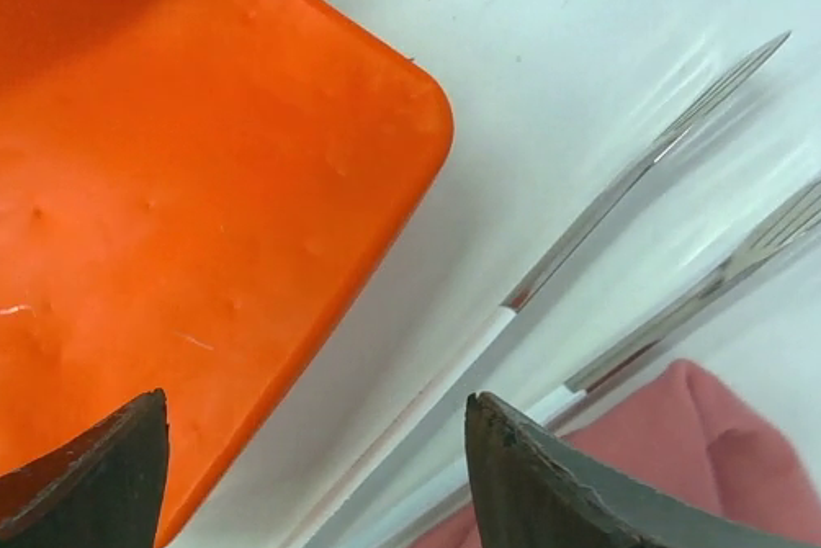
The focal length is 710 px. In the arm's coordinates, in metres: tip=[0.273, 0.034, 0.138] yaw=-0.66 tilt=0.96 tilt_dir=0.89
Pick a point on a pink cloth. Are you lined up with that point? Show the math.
Pink cloth: pixel (679, 437)
Spot straight below the gripper: (308, 391)
Error right in the image ≈ 0.126 m
Error up in the image ≈ -0.015 m
Image right, in the arm's axes = (cos(yaw), sin(yaw)) = (cos(-0.66), sin(-0.66)) = (0.790, -0.613)
Image up, in the arm's axes = (-sin(yaw), cos(yaw)) = (0.613, 0.790)
Move = error right · image right + error up · image up = 0.126 · (0.790, -0.613) + (-0.015) · (0.613, 0.790) = (0.090, -0.089) m
Target = tip + move = (0.273, 0.034) + (0.090, -0.089) = (0.363, -0.055) m
Length of the move = √(0.090² + (-0.089)²) = 0.127 m
Lined up (within 0.02 m)? 0.127 ≥ 0.02, so no
